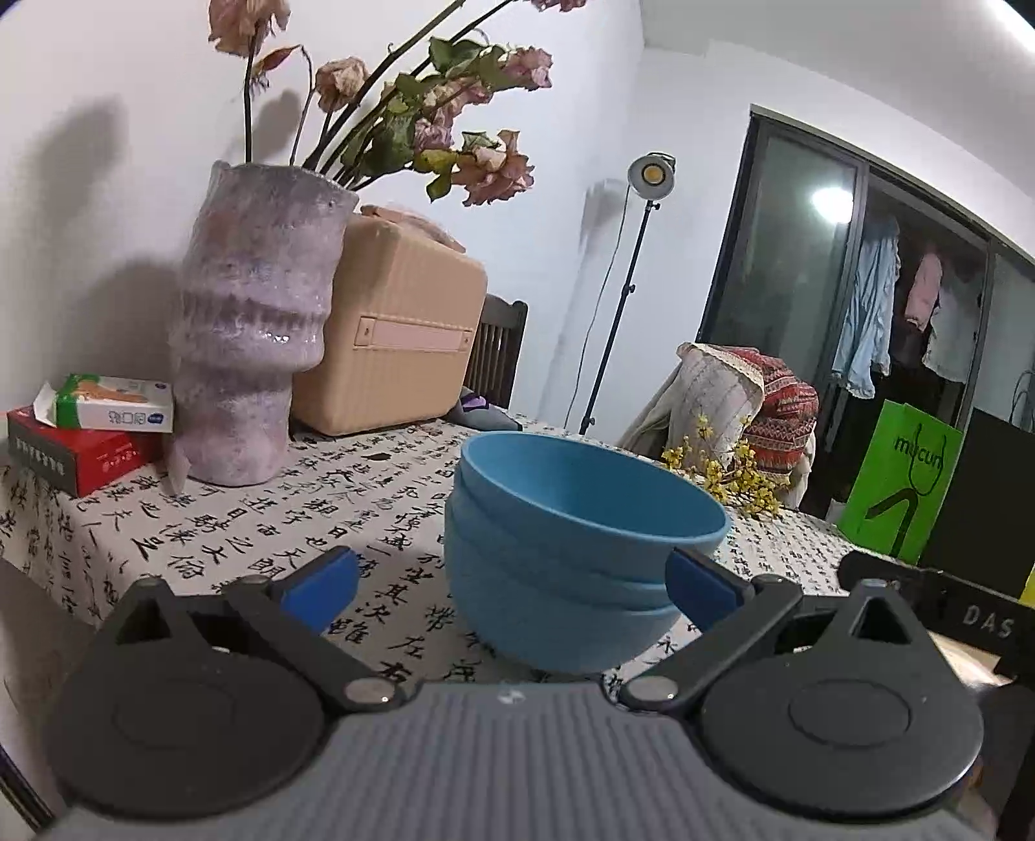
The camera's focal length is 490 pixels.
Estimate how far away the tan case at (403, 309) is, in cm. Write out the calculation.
Actual size ≈ 23.6 cm
Endpoints: (360, 431), (428, 239)
Size in pixels = √((428 - 360)² + (431 - 239)²) = 204 px
Distance = focal length · actual size / size in pixels = 490 · 23.6 / 204 = 56.7 cm
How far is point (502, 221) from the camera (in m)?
1.177
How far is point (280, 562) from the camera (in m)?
0.279
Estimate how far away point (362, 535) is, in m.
0.346
